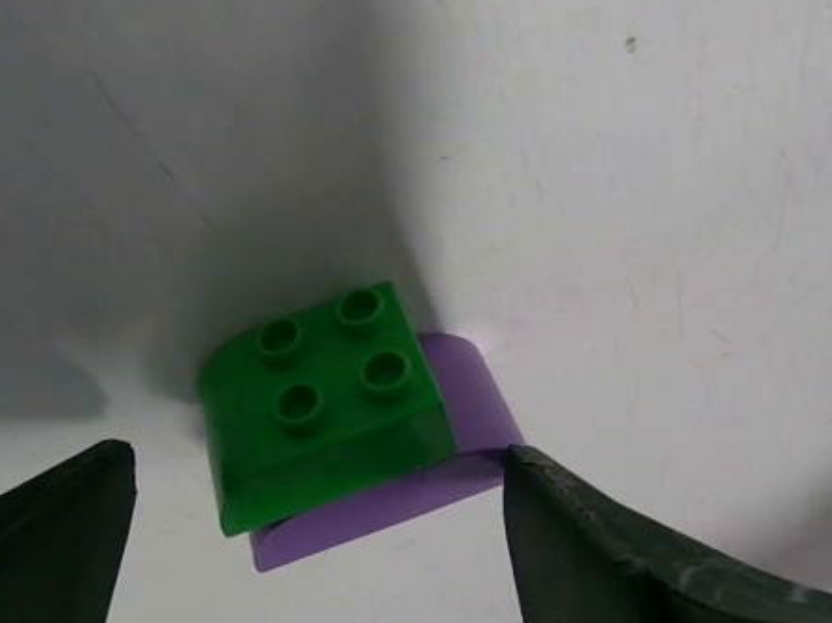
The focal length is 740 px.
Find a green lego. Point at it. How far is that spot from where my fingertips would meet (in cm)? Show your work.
Where the fingertips would meet: pixel (313, 458), depth ≈ 14.9 cm
Green lego: pixel (323, 401), depth ≈ 13.2 cm
Ahead = object depth - fingertip depth = 13.2 - 14.9 = -1.7 cm
Right of the fingertips ≈ 0.2 cm
Down from the fingertips ≈ -1.2 cm
Straight-line distance = sqrt(ahead^2 + right^2 + down^2) = sqrt((-1.7)^2 + 0.2^2 + (-1.2)^2) = 2.1 cm
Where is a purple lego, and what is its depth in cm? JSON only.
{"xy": [478, 414], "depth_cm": 15.3}
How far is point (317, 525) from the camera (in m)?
0.153
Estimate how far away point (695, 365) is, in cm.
20.1
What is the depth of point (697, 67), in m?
0.124
